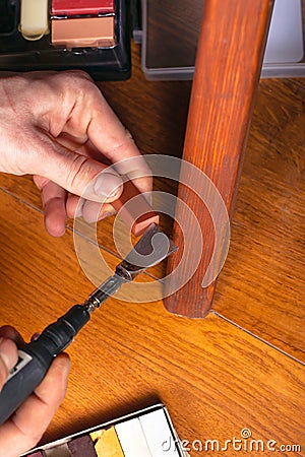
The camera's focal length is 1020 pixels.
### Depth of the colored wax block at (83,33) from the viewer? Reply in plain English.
63.3 cm, roughly.

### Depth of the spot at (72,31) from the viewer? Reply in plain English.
63.5 cm, roughly.

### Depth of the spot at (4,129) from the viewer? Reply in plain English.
56.0 cm, roughly.

